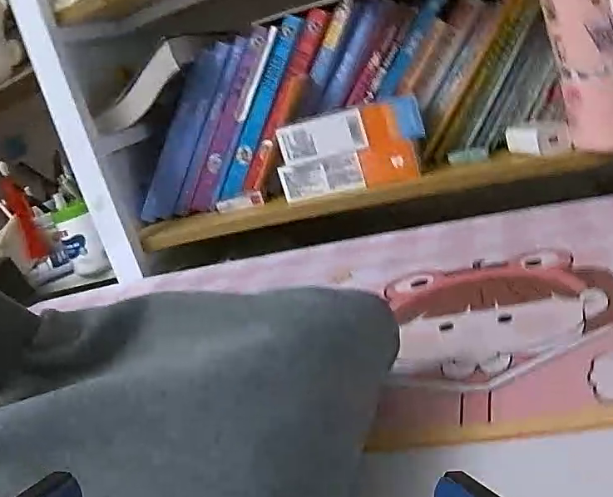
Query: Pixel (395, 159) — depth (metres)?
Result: 0.611 m.
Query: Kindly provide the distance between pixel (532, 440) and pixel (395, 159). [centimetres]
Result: 39.9 cm.
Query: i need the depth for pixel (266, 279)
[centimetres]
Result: 57.1 cm.
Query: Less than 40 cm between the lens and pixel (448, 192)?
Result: No.
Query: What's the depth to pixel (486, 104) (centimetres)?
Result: 61.2 cm.
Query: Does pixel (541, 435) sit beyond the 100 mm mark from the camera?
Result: Yes.
